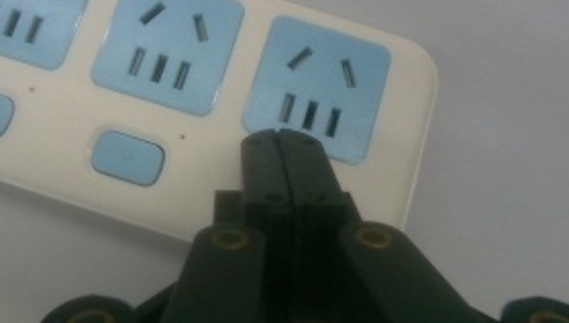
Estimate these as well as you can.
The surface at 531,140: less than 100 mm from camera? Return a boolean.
false

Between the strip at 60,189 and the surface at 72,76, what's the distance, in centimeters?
around 3.0 cm

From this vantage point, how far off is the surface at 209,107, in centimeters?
around 11.5 cm

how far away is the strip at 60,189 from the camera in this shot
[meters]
around 0.108 m

